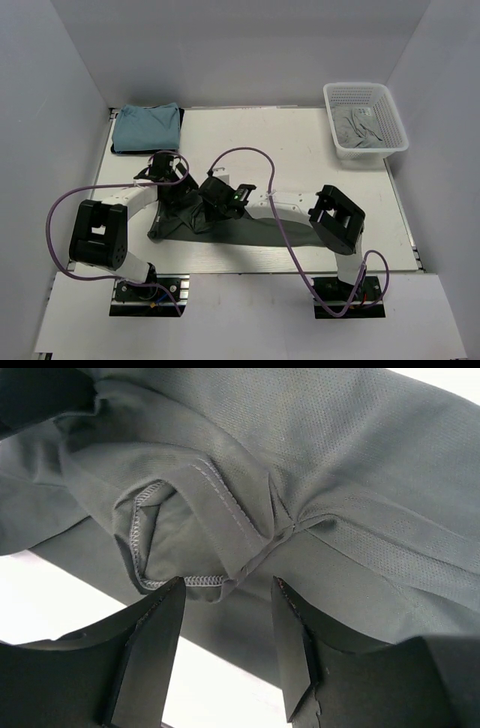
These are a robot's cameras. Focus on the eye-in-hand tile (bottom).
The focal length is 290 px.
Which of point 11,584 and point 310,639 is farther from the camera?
point 11,584

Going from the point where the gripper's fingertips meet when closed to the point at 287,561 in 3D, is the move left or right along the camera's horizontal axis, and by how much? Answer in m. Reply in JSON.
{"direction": "right", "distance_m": 0.036}

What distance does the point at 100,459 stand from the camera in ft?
0.562

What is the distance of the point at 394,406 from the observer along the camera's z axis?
14.4cm

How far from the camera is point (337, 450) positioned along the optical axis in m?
0.156

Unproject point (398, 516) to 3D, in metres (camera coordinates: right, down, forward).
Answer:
(0.085, -0.019, 0.157)

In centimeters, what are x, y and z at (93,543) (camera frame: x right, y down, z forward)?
(-10.8, -0.6, 21.5)

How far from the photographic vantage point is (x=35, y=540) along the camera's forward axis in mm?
225

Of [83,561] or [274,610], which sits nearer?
[274,610]

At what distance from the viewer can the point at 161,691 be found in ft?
0.341

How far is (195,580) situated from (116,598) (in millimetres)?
73

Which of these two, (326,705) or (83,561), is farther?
(83,561)

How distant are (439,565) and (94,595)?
23.7 cm

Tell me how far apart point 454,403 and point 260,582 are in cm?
13.7

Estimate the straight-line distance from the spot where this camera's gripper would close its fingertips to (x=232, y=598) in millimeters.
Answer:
52

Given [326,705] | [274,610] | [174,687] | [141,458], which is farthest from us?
[174,687]

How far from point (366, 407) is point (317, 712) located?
0.143 metres

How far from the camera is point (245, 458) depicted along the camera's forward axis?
161mm

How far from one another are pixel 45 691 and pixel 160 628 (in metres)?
0.054

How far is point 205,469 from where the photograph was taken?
147mm

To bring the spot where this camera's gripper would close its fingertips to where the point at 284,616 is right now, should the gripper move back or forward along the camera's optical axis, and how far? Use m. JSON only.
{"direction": "back", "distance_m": 0.041}

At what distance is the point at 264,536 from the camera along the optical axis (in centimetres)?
16.6

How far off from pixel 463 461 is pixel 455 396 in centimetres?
3.1

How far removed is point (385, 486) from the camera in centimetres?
15.5

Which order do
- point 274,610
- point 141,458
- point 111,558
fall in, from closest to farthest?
point 274,610
point 141,458
point 111,558

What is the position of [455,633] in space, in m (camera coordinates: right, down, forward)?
(0.126, 0.047, 0.170)

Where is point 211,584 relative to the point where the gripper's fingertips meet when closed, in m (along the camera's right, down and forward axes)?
(-0.013, 0.005, 0.046)
